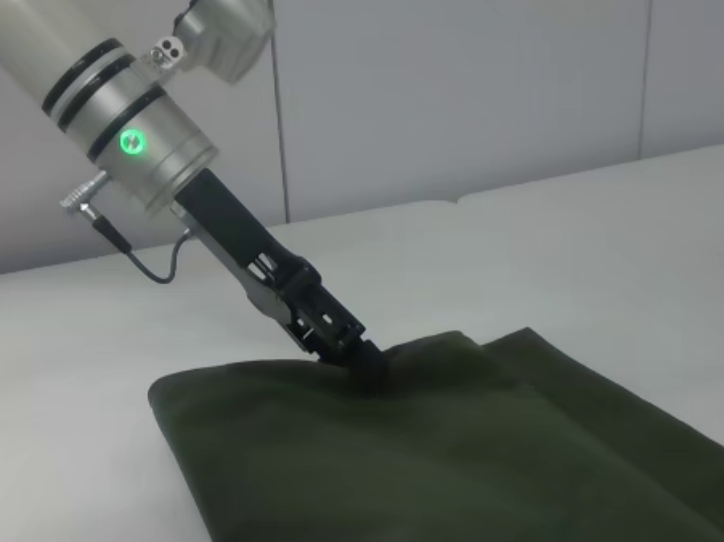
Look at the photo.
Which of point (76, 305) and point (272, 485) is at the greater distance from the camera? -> point (76, 305)
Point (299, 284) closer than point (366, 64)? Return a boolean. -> true
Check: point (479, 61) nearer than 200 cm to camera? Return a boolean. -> true
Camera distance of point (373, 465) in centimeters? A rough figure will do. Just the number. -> 50
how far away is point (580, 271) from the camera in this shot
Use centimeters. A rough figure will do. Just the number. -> 75
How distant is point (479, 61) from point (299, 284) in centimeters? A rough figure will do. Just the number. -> 46
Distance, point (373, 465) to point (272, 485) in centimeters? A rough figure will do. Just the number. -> 5
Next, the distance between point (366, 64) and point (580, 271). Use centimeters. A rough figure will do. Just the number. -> 29
